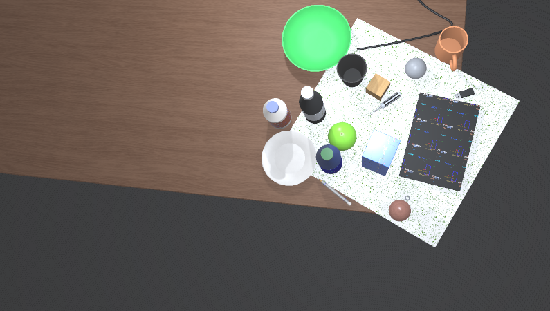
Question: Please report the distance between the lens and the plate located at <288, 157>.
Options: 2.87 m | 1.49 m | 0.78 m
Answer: 1.49 m

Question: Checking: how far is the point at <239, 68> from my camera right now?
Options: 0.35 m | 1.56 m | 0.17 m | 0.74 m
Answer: 1.56 m

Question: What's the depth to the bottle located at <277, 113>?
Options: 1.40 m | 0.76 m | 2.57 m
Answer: 1.40 m

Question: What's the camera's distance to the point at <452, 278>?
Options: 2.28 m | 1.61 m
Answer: 2.28 m

